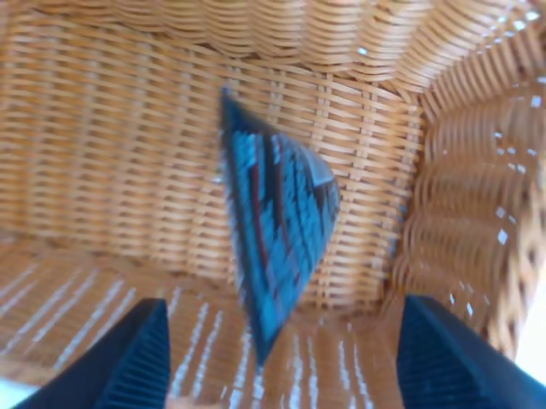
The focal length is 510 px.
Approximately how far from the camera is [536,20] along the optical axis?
177 millimetres

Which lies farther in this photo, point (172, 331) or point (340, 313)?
point (340, 313)

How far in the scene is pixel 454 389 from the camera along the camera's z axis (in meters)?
0.09

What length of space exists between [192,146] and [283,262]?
0.391ft

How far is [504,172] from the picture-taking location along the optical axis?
193 mm

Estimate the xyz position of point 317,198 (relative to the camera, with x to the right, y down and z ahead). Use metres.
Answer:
(0.018, -0.004, 0.196)

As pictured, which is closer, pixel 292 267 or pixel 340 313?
pixel 292 267

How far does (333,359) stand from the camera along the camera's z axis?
24.2cm

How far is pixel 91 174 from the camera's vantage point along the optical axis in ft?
0.89

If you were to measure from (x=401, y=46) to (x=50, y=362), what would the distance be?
196mm

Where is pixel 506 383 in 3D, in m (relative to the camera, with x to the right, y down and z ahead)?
(0.037, 0.028, 0.082)

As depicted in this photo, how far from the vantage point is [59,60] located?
0.869ft

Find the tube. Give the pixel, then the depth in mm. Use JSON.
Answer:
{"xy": [278, 229], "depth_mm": 163}

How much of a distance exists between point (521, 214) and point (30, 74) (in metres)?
0.24

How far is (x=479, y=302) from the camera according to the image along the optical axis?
0.19 meters

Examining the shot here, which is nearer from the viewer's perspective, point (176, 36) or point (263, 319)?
point (263, 319)

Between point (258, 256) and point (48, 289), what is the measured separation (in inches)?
5.78

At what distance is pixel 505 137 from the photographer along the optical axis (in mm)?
196

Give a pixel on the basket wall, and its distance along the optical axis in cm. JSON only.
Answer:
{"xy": [103, 129], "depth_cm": 26.7}
